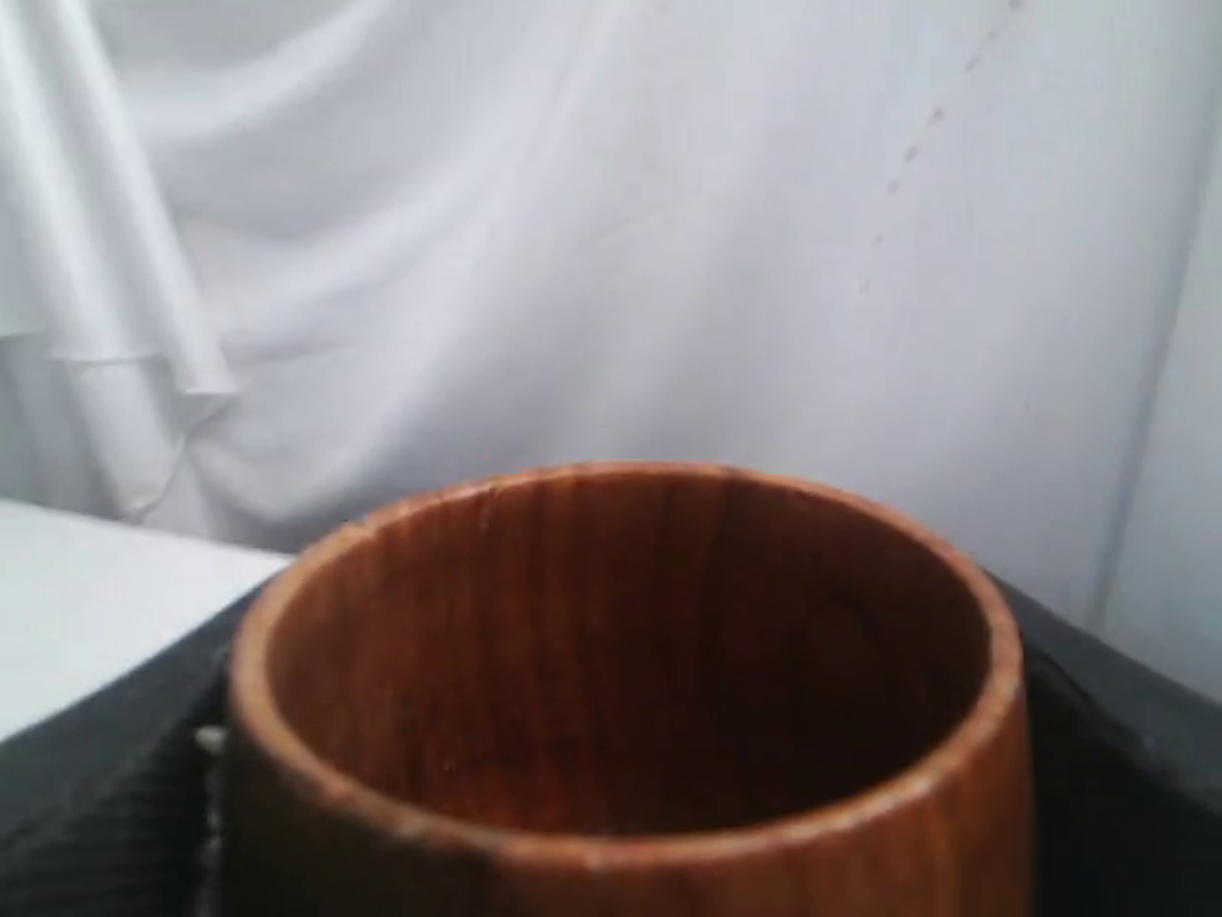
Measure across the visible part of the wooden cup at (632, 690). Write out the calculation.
Real span ≈ 6.9 cm
Edges: (231, 690), (1022, 690)
Apparent span = 1022 − 231 = 791 px
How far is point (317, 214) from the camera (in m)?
0.743
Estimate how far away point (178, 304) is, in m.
0.803
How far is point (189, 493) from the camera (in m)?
0.856
